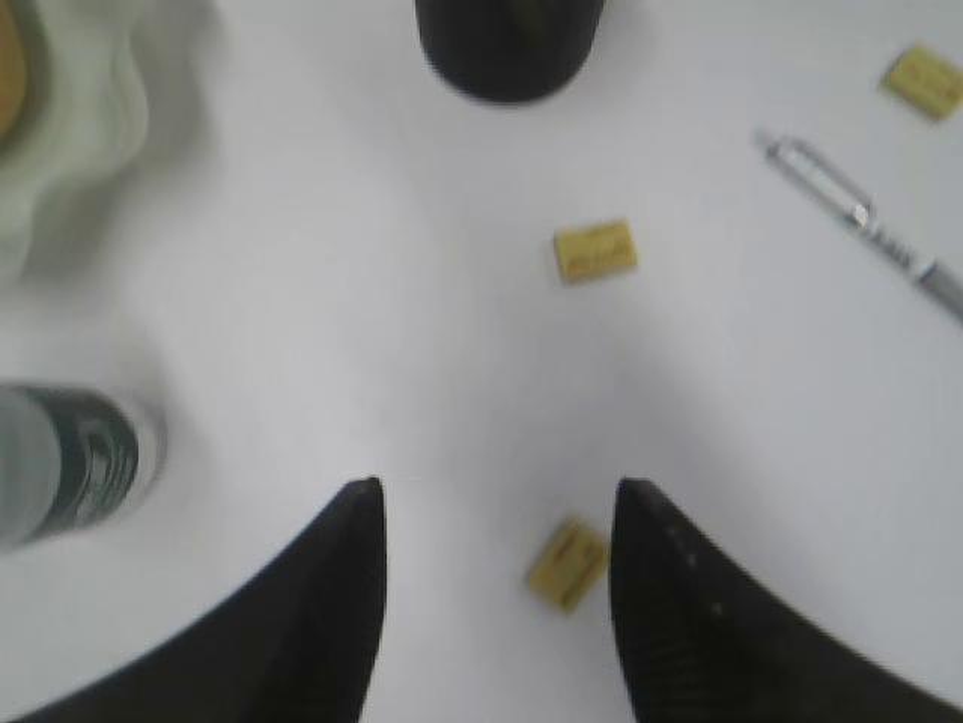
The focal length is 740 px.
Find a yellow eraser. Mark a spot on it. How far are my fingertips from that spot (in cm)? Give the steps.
Where the fingertips would meet: at (498, 552), depth ≈ 12.0 cm
Yellow eraser: at (566, 564), depth ≈ 29.1 cm
Ahead = object depth − fingertip depth = 29.1 − 12.0 = 17.1 cm
Right of the fingertips ≈ 3.1 cm
Down from the fingertips ≈ 5.5 cm
Distance = √(ahead² + right² + down²) = √(17.1² + 3.1² + 5.5²) = 18.2 cm
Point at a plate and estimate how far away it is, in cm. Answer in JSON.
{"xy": [77, 137], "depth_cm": 30.6}
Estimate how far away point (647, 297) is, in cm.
31.2
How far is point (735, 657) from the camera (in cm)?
7.1
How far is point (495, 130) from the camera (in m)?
0.319
